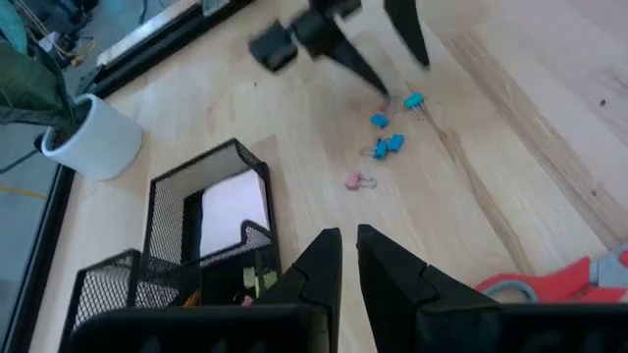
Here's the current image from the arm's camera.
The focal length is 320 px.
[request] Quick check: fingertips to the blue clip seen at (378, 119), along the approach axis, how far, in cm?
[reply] 19.3 cm
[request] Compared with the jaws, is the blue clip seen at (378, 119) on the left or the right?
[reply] right
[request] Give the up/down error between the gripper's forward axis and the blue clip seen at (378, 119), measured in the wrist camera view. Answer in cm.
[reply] up 0.9 cm
